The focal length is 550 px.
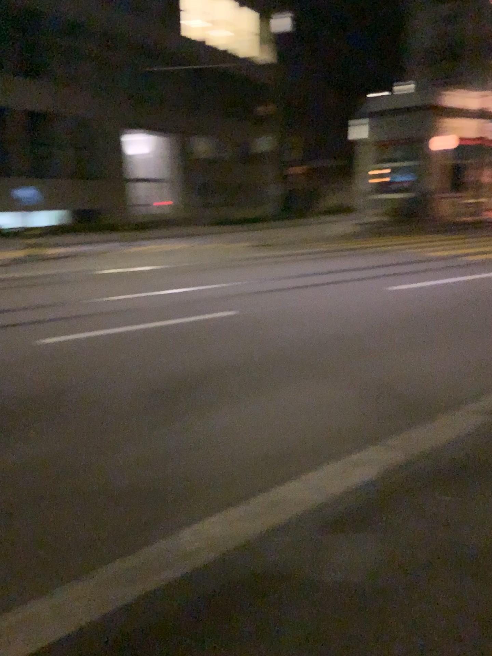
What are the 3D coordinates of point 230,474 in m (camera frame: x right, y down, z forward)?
(-0.09, 0.96, 3.45)

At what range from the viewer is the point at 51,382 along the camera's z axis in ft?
16.2

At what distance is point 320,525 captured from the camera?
2713 mm

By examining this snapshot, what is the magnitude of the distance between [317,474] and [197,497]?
2.36 feet

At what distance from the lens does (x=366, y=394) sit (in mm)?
4625

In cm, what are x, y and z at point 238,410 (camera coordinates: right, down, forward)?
(-5, 73, 448)

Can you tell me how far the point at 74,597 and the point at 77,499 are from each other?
91cm

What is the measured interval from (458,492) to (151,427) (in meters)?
2.22

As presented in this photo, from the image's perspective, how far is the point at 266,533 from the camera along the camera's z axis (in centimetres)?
268

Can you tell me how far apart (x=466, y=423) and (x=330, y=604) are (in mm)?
2007

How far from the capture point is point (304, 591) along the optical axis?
225 centimetres

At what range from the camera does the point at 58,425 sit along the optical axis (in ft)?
13.7

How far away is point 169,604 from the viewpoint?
2.21 m

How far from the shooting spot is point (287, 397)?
183 inches

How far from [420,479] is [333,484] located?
19.2 inches

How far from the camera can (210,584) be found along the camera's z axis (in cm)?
231

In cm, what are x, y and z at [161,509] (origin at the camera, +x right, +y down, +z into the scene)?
(-46, 105, 305)
